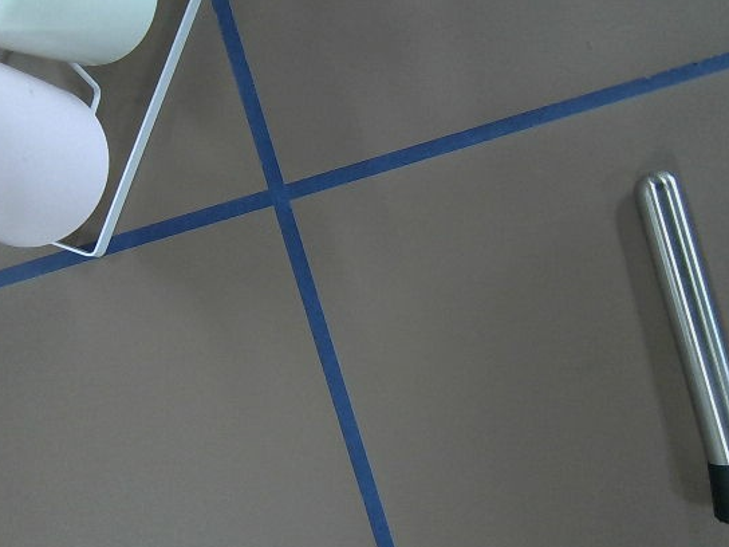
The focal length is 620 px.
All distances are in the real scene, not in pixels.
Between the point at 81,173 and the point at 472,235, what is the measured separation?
0.719ft

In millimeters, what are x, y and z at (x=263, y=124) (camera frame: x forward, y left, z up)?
(372, 60, 89)

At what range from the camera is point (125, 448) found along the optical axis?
36.5 cm

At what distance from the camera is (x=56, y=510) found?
0.36 meters

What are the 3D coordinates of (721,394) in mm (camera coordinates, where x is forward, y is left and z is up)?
(366, -207, -70)

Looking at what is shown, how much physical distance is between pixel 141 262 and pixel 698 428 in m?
0.35

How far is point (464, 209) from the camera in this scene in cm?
37.8

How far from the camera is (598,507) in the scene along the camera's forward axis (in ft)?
1.25

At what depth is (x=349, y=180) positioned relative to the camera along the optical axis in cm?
37.4

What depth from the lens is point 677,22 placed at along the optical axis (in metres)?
0.39

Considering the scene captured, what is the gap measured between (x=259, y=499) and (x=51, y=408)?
0.13 m

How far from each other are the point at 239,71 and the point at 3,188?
176mm

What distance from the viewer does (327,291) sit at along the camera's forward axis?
1.224 ft

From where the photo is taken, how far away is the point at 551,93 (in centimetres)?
38.1

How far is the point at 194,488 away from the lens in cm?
36.7

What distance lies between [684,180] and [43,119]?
0.35 meters

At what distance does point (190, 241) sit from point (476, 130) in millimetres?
184

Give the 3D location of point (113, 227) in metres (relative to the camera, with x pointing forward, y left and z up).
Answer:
(0.364, 0.148, 0.027)
